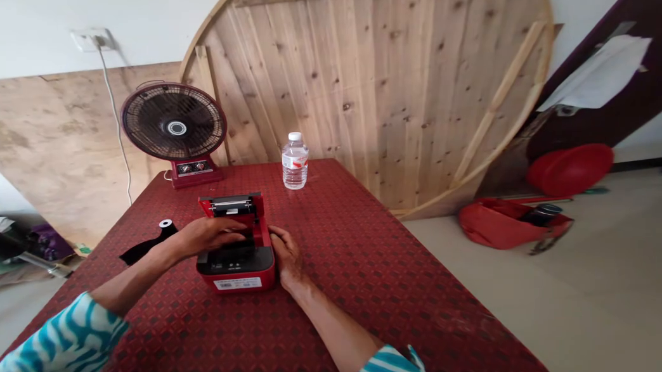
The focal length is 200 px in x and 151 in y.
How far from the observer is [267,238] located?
14.10 inches

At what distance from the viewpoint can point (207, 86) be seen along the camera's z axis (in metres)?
0.624

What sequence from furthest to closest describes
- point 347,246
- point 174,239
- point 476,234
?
point 476,234 > point 347,246 > point 174,239

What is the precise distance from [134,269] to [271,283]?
0.215 metres

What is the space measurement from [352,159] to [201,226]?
0.930 meters

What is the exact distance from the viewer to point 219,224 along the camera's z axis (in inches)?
11.15

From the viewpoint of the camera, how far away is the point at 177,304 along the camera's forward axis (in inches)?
11.13

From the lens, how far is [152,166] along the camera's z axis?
2.482ft

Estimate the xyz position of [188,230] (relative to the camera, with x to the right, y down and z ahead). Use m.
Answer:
(-0.198, 0.088, 0.248)

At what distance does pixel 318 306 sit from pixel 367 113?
940 millimetres

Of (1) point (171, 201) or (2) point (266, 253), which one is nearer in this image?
(2) point (266, 253)

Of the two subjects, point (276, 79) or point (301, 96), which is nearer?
point (276, 79)

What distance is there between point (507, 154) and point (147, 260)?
7.405ft

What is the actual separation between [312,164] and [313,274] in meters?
0.501

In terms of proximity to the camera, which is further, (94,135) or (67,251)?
(67,251)

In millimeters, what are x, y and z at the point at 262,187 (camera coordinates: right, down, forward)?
(-207, 9, 619)

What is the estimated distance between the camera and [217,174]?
2.142 feet

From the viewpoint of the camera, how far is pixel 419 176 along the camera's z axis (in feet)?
4.549

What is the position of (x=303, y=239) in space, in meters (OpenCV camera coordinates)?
(-0.060, 0.157, 0.472)

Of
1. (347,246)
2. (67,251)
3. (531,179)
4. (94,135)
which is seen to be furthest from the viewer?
(531,179)

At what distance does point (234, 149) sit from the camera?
2.664 ft

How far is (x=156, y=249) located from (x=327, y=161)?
679 millimetres

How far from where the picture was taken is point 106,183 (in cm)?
67.4
